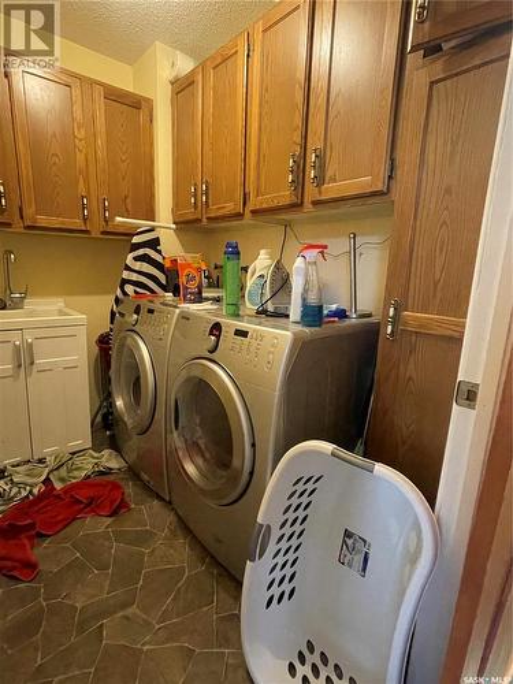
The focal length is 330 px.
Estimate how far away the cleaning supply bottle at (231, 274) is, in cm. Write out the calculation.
Endpoints: (232, 240), (232, 316)
True span ≈ 31.1 cm
Span in the image = 316 − 240 = 76 px
Depth = focal length × true span / span in the image = 330 × 31.1 / 76 = 135.0 cm
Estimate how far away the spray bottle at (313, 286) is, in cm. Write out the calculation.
Endpoints: (312, 246), (309, 327)
True span ≈ 28.3 cm
Span in the image = √((312 − 309)² + (327 − 246)²) = 81 px
Depth = focal length × true span / span in the image = 330 × 28.3 / 81 = 115.3 cm
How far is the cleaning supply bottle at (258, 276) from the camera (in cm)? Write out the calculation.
Endpoints: (264, 248), (249, 309)
True span ≈ 28.4 cm
Span in the image = √((264 − 249)² + (309 − 248)²) = 63 px
Depth = focal length × true span / span in the image = 330 × 28.4 / 63 = 148.8 cm
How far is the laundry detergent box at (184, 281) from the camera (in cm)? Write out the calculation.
Endpoints: (184, 254), (184, 303)
True span ≈ 24.0 cm
Span in the image = 303 − 254 = 49 px
Depth = focal length × true span / span in the image = 330 × 24.0 / 49 = 161.6 cm
